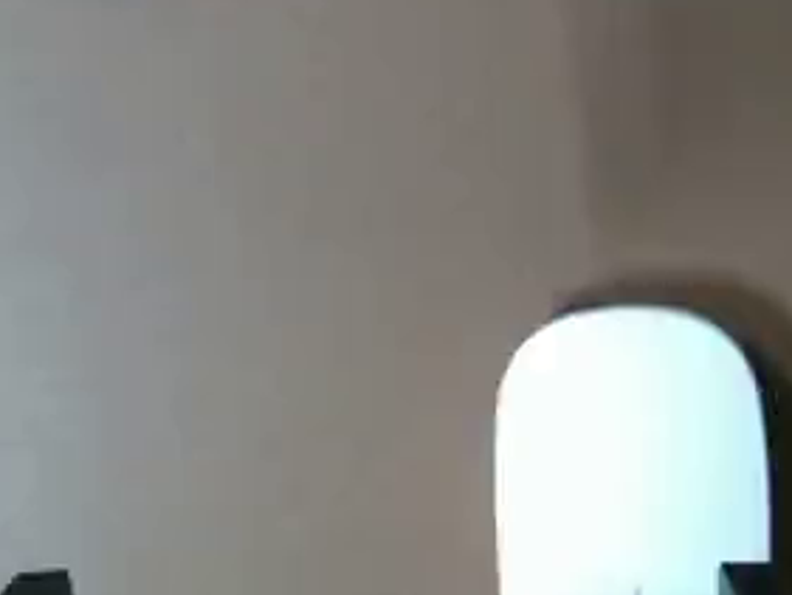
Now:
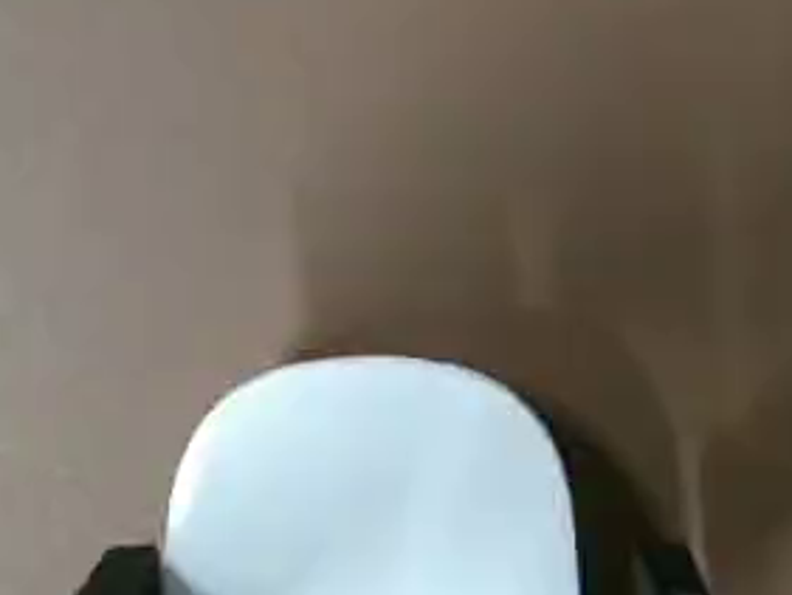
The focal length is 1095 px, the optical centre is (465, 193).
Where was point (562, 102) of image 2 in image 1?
[740, 131]
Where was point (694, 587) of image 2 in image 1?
on the gripper
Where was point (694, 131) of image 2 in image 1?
out of view
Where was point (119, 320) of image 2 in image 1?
[447, 292]
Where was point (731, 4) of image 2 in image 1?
out of view
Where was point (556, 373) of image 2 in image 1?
[741, 309]
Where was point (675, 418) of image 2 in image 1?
out of view
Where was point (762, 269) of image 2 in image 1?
out of view
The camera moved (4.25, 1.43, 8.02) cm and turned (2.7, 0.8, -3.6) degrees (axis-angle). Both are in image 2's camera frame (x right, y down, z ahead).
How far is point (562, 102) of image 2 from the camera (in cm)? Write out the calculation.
In image 1: (740, 131)
Lens distortion: small
Corrected for the turn = (740, 131) rotated by (-2.7, -0.8, 3.6) degrees = (725, 200)
Parallax in x = 725 - 562 = 163 px
Pixels from centre = 725 - 465 = 260 px
Depth = (focal length * move right - pixels from centre * move ahead) / parallax = (1095 * 4.25 - 260 * 8.02) / 163 = (4653.75 - 2085.2) / 163 = 2568.55 / 163 = 15.8 cm
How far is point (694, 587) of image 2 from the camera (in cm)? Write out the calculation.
In image 1: it moves with the camera, so can't triangulate
Estimated depth ≈ 13.2 cm
